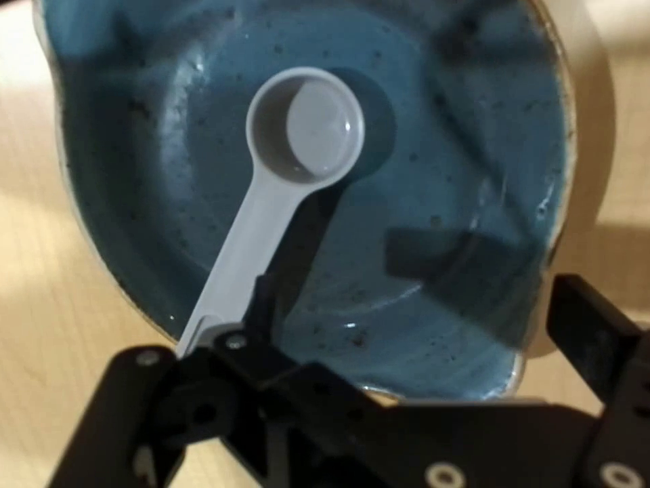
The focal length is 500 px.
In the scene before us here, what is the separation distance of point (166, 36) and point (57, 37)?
0.039 meters

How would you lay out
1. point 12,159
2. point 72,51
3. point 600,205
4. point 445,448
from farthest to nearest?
point 12,159, point 600,205, point 72,51, point 445,448

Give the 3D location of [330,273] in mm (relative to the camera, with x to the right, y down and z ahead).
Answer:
(3, 13, 218)

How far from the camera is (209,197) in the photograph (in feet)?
0.702

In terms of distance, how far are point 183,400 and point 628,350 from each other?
0.354 feet

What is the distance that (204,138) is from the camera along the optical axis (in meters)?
0.205

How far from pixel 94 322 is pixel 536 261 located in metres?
0.214

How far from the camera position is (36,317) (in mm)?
263

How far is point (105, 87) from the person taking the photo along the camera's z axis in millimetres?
189

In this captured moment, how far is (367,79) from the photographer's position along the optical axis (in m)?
0.187

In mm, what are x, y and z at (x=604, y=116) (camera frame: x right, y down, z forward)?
(105, -48, 186)

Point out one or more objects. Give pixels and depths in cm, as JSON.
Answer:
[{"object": "grey measuring spoon", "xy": [245, 245], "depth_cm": 19.2}]

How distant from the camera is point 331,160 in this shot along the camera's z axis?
19.2cm

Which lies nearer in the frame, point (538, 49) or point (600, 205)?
point (538, 49)

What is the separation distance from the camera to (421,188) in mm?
198

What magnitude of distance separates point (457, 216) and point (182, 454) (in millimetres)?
135

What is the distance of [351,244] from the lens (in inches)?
8.35

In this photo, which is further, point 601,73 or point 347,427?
point 601,73
